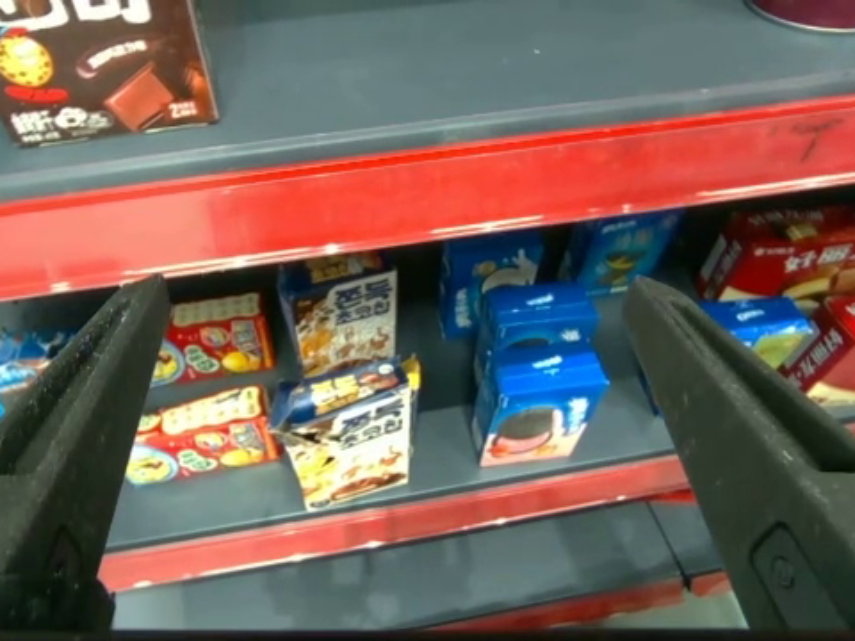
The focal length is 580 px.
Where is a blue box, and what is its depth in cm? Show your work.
Pixel: (487, 260)
Edge pixels: (440, 291), (535, 278)
Span in pixels = sqrt((535 - 440)^2 + (291 - 278)^2) = 96 px
Real span: about 9.8 cm
Depth = focal length * real span / span in pixels = 580 * 9.8 / 96 = 59.2 cm
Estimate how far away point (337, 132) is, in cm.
23.9
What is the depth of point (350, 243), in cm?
25.0
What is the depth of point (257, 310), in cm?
58.0
